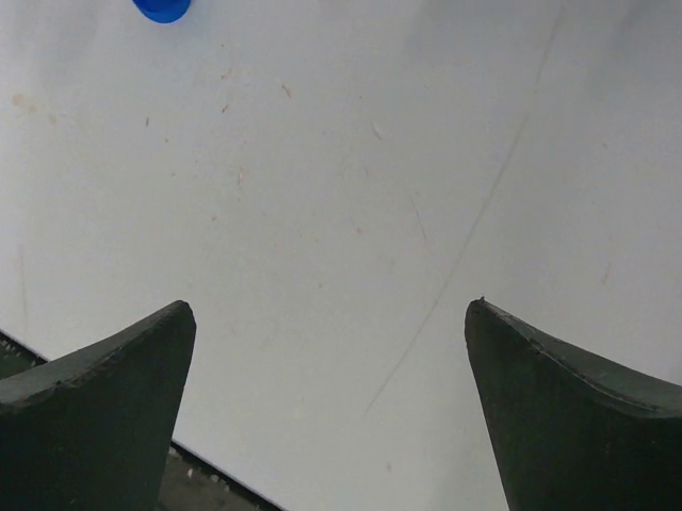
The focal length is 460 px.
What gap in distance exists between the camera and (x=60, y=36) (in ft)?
0.882

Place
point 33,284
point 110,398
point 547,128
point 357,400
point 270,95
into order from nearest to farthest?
1. point 110,398
2. point 547,128
3. point 270,95
4. point 357,400
5. point 33,284

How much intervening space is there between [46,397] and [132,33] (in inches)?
9.75

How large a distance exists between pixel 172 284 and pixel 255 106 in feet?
0.400

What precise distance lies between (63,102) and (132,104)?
5.0cm

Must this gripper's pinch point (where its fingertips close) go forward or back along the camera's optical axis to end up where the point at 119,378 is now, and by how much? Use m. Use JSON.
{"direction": "back", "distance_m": 0.052}

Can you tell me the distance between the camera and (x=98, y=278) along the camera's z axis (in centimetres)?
29.9

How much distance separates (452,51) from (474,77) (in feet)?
0.054

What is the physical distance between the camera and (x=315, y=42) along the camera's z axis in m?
0.236

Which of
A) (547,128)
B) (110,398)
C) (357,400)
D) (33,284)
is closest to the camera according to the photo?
(110,398)

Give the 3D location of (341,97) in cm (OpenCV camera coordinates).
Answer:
(0.0, -8.2, 23.9)

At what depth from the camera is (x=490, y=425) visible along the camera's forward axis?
4.95 inches

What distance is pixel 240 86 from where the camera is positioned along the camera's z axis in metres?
0.250

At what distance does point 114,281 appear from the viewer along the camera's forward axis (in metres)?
0.296

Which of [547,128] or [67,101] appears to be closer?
[547,128]

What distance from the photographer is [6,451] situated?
0.210 feet

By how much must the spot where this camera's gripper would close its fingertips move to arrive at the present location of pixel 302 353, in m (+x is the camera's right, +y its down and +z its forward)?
(-0.019, 0.041, 0.126)

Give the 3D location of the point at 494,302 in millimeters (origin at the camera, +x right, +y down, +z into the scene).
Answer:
(81, 25, 243)

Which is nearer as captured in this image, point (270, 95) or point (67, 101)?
point (270, 95)

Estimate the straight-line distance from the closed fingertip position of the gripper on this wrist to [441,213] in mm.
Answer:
114

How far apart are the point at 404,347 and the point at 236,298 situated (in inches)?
4.11

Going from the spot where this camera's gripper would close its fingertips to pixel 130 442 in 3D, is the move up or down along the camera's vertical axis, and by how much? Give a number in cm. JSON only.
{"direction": "down", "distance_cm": 2.4}

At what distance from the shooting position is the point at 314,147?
248 mm

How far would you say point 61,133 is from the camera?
0.283m

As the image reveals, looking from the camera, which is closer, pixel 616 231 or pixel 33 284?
pixel 616 231

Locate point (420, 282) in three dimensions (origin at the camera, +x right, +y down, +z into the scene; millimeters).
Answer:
(43, 15, 250)

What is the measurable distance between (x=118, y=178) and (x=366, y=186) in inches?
6.10
